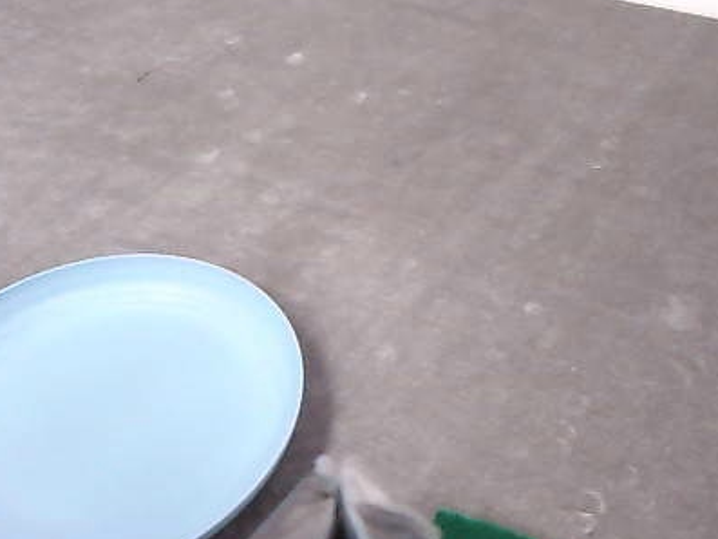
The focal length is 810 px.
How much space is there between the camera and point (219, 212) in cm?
52.2

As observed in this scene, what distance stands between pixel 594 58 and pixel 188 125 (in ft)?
1.005

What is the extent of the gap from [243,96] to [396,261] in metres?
0.219

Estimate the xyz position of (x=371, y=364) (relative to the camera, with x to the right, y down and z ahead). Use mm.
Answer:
(7, 49, 421)

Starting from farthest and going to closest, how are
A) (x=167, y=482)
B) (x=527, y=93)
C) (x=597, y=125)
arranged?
(x=527, y=93) > (x=597, y=125) > (x=167, y=482)

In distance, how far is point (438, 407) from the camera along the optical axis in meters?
0.398

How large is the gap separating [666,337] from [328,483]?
0.338m

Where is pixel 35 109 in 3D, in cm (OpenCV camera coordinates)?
(-24.5, -12.1, 62.5)

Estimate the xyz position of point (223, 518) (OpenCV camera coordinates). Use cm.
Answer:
(-5.6, 10.4, 33.2)

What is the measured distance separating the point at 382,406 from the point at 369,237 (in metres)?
0.128

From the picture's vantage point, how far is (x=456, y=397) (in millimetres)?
402

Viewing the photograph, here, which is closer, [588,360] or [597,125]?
[588,360]

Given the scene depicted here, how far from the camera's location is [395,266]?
0.475 metres

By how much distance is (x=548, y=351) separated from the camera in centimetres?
42.0

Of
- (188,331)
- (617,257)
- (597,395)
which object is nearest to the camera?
(597,395)

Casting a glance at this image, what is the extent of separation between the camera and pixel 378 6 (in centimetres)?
71.8

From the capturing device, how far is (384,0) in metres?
0.723

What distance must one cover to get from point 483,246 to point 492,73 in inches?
7.75

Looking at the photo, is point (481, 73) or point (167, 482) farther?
point (481, 73)

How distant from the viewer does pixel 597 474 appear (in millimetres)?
365

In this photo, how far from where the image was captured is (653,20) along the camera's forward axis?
671mm

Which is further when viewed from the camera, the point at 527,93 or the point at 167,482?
the point at 527,93

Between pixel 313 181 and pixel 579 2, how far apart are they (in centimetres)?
31.1
